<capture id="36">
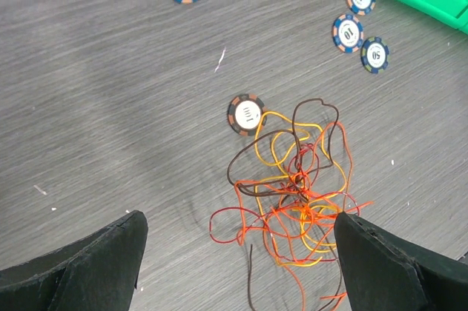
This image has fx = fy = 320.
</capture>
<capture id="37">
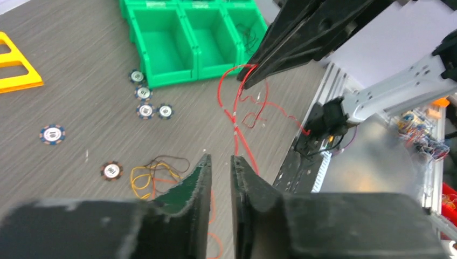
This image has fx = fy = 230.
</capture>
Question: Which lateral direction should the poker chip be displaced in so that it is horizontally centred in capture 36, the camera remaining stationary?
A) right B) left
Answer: B)

